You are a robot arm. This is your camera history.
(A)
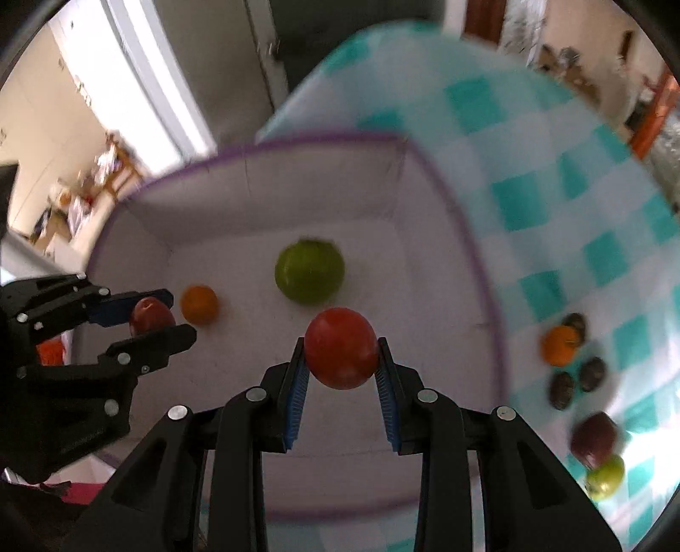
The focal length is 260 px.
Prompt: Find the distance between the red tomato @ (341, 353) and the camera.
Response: About 9.5 centimetres

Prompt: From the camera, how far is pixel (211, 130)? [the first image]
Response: About 84.1 centimetres

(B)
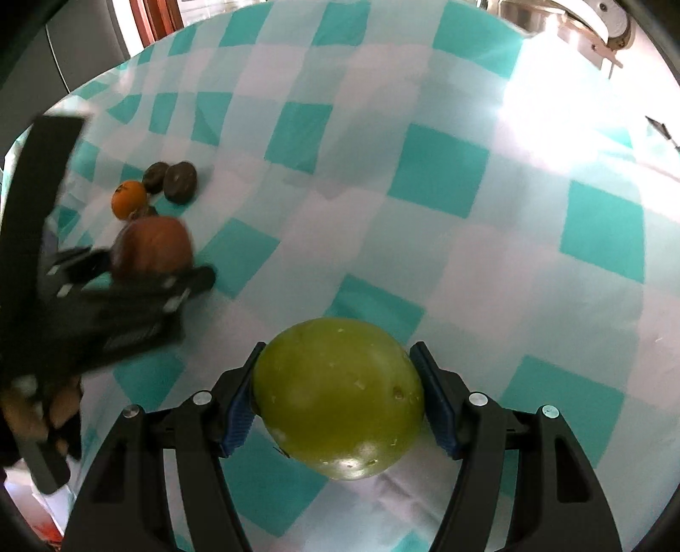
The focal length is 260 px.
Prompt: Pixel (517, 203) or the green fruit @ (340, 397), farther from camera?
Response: Pixel (517, 203)

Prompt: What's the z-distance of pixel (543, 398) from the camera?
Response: About 11.7 centimetres

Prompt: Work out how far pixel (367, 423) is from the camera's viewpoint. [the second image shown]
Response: About 7.4 centimetres

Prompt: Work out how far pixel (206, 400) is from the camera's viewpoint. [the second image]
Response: About 7.1 centimetres

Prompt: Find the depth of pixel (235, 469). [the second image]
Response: About 11.5 centimetres

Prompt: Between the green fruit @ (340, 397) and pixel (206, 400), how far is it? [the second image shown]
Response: About 4.4 centimetres

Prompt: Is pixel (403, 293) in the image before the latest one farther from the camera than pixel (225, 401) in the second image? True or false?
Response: True

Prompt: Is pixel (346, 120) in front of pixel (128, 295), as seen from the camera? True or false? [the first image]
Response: False

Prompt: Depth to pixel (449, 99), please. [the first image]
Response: About 19.1 centimetres

